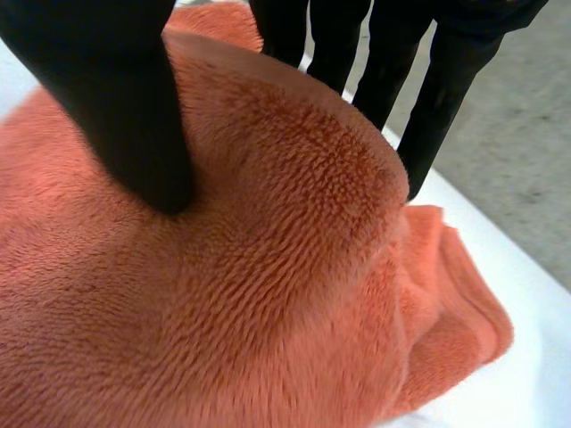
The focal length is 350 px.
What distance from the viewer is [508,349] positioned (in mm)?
307

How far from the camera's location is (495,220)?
59.8cm

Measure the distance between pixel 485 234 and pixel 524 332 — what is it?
21.8 centimetres

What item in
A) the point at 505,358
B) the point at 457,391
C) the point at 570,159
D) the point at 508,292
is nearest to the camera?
the point at 457,391

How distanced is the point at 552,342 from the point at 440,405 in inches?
9.27

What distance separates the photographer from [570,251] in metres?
0.541

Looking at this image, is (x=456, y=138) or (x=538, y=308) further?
(x=456, y=138)

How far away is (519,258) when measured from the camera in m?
0.539

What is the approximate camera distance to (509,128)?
56.5 centimetres

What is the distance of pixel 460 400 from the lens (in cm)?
23.0

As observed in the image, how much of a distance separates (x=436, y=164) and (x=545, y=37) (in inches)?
9.47

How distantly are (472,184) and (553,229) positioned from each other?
0.451 feet

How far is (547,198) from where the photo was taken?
548mm

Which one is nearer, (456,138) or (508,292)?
(508,292)

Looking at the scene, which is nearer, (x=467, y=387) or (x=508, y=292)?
(x=467, y=387)

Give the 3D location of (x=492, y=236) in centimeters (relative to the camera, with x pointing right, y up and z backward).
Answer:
(33.0, -4.0, -54.9)

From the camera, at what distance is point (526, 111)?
0.547m

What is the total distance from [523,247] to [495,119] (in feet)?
0.711

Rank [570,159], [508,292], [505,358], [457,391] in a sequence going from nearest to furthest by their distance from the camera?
[457,391] < [505,358] < [508,292] < [570,159]

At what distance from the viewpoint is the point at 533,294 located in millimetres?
444

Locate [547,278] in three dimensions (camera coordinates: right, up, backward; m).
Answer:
(0.408, -0.104, -0.536)

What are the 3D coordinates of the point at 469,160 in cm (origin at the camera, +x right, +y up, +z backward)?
(32.7, 8.8, -60.9)

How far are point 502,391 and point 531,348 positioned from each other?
101 millimetres
